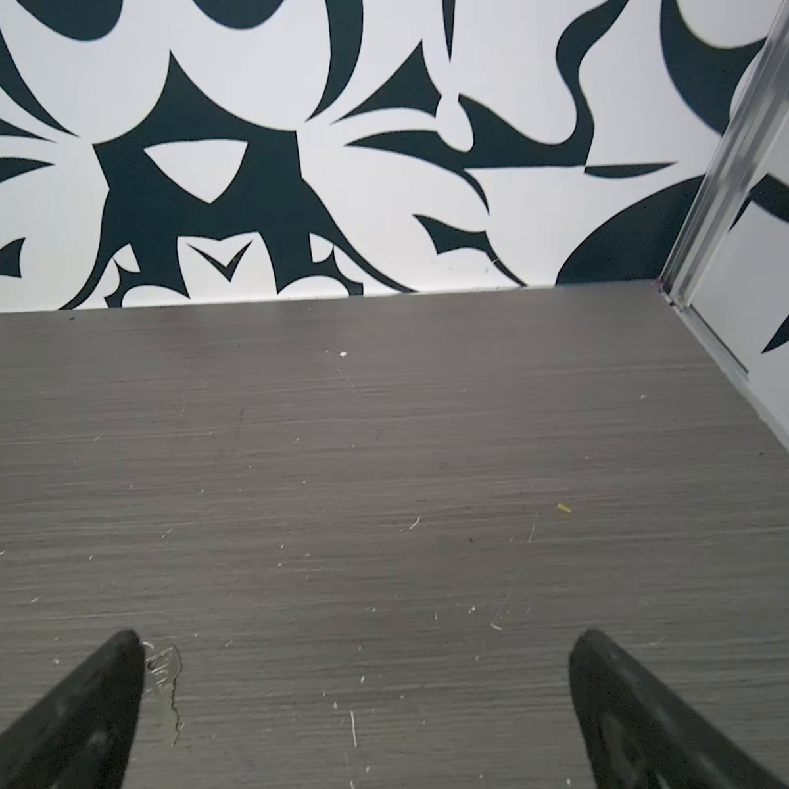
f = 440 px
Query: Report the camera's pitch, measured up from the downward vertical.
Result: 46 degrees
